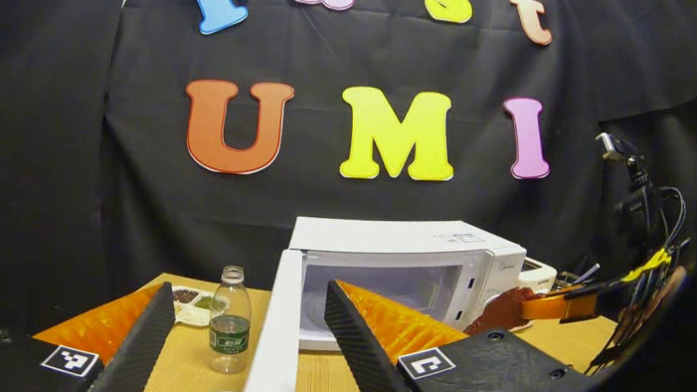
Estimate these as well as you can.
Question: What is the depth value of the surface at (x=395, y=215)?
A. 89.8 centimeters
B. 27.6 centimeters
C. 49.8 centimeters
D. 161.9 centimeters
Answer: A

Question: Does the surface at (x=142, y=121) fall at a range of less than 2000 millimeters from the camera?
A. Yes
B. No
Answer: A

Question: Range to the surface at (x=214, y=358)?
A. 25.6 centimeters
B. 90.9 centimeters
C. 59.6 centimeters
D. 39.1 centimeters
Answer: D

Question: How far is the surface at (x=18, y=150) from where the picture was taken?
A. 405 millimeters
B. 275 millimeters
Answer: A

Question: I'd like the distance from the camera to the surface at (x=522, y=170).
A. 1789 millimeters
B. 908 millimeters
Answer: B

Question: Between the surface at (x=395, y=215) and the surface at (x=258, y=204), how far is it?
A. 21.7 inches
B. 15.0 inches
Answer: B

